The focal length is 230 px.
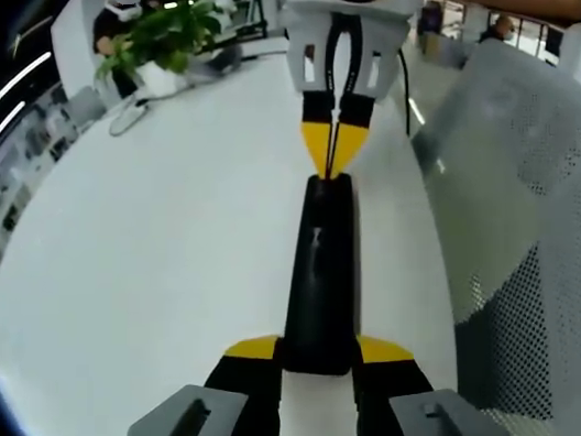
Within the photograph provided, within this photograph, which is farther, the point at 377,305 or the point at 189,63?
the point at 189,63

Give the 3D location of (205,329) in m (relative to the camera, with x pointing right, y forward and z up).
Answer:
(-0.059, 0.137, -0.074)

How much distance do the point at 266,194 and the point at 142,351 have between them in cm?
17.2

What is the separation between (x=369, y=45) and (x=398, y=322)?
7.08 inches

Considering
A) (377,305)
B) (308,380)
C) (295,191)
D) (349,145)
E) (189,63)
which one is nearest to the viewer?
(308,380)

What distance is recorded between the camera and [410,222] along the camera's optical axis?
0.544 ft

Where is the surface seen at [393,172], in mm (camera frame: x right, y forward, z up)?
(97, 205, 44)

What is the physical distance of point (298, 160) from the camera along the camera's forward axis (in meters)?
0.235

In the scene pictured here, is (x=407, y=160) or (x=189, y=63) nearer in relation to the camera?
(x=407, y=160)

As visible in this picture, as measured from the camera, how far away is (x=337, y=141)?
15.8 cm

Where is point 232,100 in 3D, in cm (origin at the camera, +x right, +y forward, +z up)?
(-11.4, 39.1, 21.7)

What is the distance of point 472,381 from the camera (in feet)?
0.303

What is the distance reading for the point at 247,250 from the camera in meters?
0.174

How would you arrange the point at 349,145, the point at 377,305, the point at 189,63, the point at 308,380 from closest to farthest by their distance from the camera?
1. the point at 308,380
2. the point at 377,305
3. the point at 349,145
4. the point at 189,63

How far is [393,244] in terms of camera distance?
0.157 metres

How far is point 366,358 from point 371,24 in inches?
7.39

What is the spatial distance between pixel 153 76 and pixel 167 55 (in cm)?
8.6

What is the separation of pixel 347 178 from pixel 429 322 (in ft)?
0.417

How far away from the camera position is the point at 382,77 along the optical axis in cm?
13.0

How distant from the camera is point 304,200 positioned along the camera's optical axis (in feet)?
0.606

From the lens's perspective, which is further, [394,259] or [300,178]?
[300,178]

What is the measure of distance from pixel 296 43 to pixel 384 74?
0.063 meters

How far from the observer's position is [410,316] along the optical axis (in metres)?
0.122
